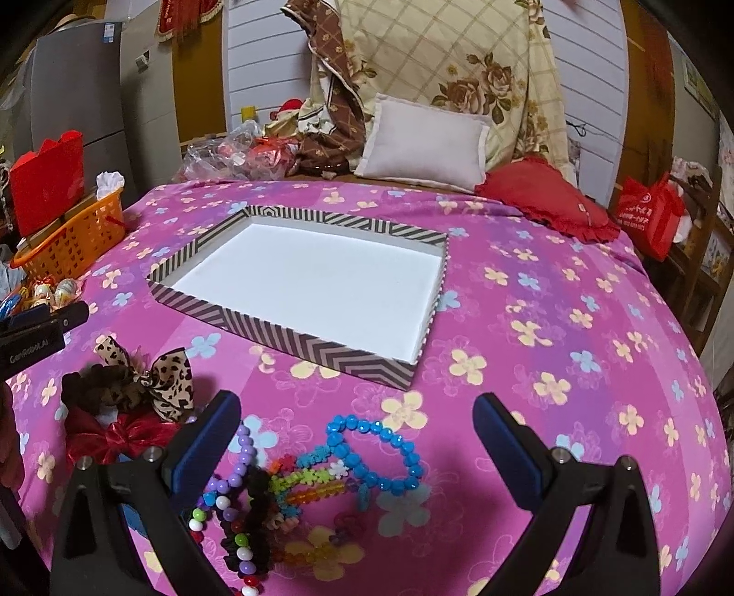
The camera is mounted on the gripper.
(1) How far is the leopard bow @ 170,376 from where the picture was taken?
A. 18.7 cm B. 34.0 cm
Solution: A. 18.7 cm
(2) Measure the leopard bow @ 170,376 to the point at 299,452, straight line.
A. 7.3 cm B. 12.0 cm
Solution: B. 12.0 cm
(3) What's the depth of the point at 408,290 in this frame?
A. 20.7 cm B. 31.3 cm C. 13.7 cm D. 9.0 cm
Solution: B. 31.3 cm
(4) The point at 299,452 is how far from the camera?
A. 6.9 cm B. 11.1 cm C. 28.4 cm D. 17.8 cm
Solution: D. 17.8 cm
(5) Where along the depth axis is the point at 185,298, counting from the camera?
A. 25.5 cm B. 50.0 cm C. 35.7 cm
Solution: A. 25.5 cm
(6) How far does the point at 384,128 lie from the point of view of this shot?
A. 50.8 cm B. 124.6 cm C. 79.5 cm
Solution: C. 79.5 cm
